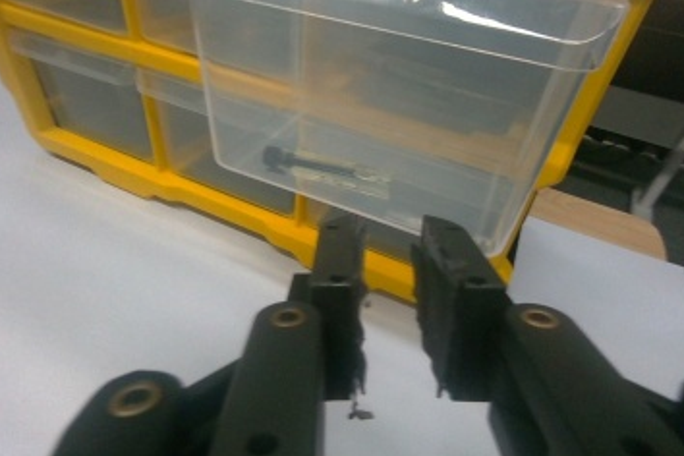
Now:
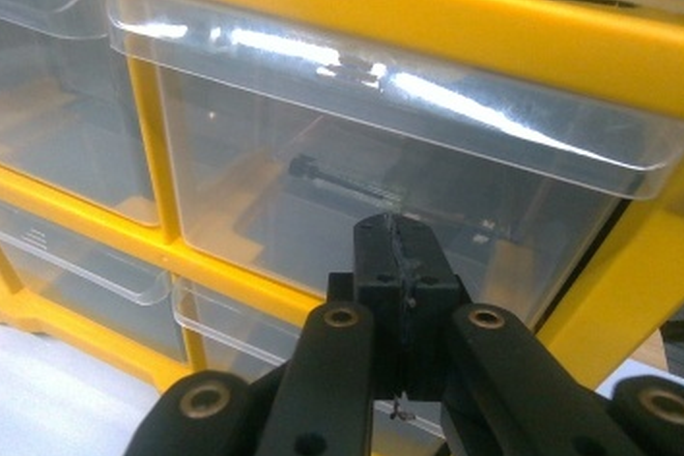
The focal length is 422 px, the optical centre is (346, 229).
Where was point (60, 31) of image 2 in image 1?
out of view
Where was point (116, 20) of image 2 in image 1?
out of view
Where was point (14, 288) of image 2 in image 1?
[161, 169]
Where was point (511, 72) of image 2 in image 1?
out of view
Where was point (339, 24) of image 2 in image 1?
out of view
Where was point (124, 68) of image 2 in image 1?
out of view
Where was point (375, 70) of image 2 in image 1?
out of view
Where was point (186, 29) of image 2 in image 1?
out of view
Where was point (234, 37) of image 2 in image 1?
out of view
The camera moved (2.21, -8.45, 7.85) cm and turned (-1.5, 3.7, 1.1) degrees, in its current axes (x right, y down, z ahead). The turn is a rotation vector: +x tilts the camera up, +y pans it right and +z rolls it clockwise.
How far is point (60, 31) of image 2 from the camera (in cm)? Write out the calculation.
Same point in image 1: out of view, so can't triangulate
Depth ≈ 9.8 cm
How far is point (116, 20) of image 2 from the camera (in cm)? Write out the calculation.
Same point in image 1: out of view, so can't triangulate
Depth ≈ 9.4 cm
